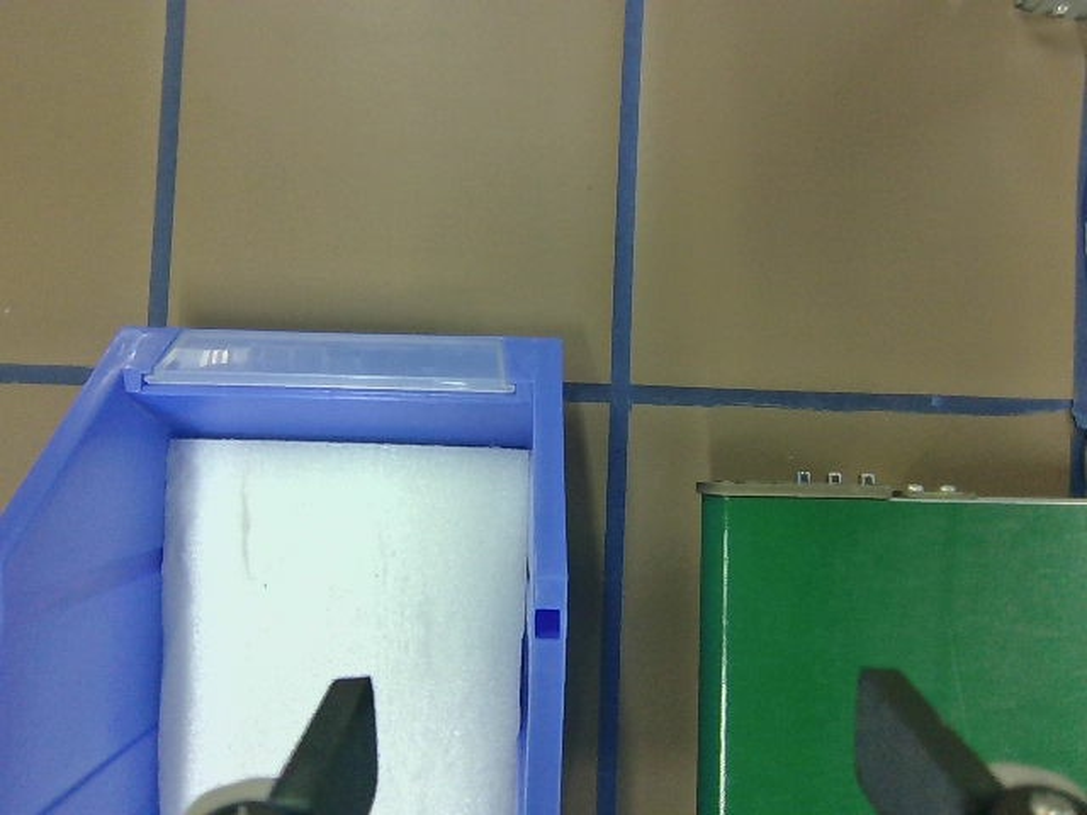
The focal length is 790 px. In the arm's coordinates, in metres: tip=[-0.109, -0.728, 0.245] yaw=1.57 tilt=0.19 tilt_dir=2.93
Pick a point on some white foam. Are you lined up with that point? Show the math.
White foam: at (323, 561)
Going straight down, the gripper lands at: (575, 602)
Gap right in the image: about -0.113 m
Gap up in the image: about 0.005 m
Image right, in the arm's axes = (cos(yaw), sin(yaw)) = (cos(1.57), sin(1.57)) = (0.001, 1.000)
Image up, in the arm's axes = (-sin(yaw), cos(yaw)) = (-1.000, 0.001)
Move = gap right * image right + gap up * image up = -0.113 * (0.001, 1.000) + 0.005 * (-1.000, 0.001) = (-0.005, -0.113) m
Target = tip + move = (-0.109, -0.728) + (-0.005, -0.113) = (-0.114, -0.841) m
Distance to move = sqrt((-0.005)^2 + (-0.113)^2) = 0.113 m
Lined up (within 0.02 m)? 0.113 >= 0.02, so no
